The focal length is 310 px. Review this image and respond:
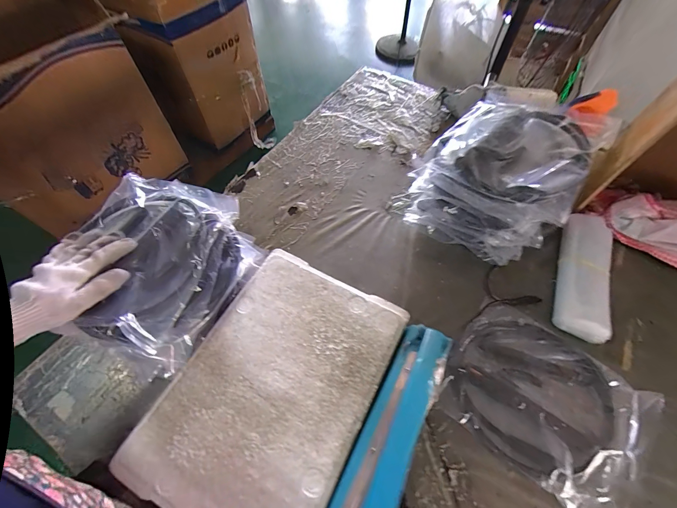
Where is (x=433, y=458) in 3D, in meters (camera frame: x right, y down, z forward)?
(0.148, 0.317, 0.475)

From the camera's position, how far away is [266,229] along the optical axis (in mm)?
699

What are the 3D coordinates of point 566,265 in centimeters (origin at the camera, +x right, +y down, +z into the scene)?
(45.1, 2.4, 60.4)

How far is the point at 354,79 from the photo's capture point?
37.91 inches

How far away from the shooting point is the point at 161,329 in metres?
0.454

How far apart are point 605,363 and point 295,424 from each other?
54.1 cm

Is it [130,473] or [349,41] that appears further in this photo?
[349,41]

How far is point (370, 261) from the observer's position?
25.68 inches

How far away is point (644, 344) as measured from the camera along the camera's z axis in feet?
1.836

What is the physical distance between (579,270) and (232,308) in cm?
65.7

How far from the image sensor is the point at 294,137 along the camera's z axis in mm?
861

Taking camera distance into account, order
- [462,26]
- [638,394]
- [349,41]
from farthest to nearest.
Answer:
[349,41]
[462,26]
[638,394]

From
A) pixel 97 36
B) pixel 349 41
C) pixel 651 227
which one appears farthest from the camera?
pixel 349 41

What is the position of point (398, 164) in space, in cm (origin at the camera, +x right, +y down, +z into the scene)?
(15.6, -23.2, 79.4)

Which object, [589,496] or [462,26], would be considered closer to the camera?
[589,496]

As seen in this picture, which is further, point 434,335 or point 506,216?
point 506,216

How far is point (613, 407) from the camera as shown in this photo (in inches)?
18.80

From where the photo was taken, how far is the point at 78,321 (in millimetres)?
427

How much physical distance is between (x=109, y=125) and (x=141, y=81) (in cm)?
22.2

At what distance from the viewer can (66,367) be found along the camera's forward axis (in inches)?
21.45

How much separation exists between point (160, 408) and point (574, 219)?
84.7cm

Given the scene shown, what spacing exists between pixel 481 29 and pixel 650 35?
683mm

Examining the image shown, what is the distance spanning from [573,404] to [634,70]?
1.097 metres
